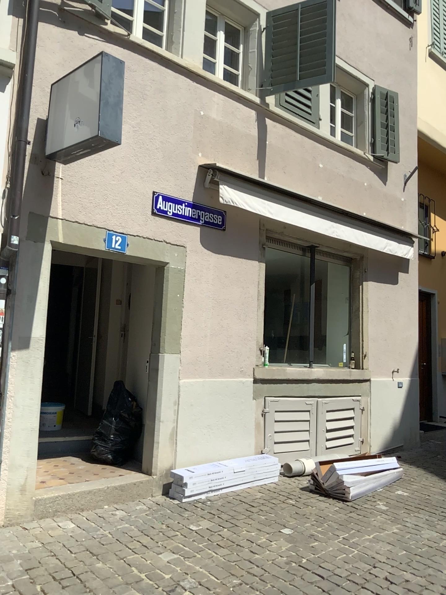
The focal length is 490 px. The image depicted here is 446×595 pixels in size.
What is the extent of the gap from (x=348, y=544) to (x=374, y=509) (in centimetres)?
86

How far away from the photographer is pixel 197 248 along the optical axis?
4871 millimetres

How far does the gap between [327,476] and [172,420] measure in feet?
5.04

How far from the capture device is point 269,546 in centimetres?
343

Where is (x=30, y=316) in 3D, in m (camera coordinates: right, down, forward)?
(-1.44, 0.15, 3.68)

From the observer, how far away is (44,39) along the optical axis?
3.92 metres

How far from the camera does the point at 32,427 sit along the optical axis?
3.65 metres

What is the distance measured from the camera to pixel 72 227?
4.02 meters

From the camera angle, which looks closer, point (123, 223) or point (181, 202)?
point (123, 223)

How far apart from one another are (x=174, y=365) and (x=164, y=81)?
269cm

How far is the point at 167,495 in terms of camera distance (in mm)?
4340

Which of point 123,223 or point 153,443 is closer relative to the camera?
point 123,223

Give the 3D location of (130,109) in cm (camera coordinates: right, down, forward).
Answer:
(-83, -165, 439)

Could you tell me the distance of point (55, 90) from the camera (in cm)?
368

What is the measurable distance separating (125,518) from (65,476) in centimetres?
72

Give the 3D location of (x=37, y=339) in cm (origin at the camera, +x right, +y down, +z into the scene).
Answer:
(-140, 33, 370)

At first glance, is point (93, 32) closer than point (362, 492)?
Yes

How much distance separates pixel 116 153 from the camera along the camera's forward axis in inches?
169

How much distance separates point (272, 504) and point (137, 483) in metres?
1.20

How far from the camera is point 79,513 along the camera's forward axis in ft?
12.5

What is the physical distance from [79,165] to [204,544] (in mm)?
3019
